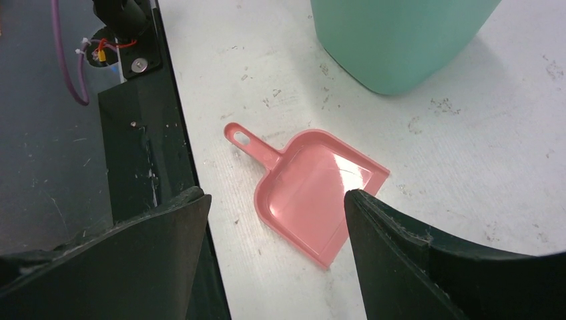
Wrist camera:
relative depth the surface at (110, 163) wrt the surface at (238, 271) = 0.08 m
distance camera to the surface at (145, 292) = 0.08 m
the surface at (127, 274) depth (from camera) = 0.07 m
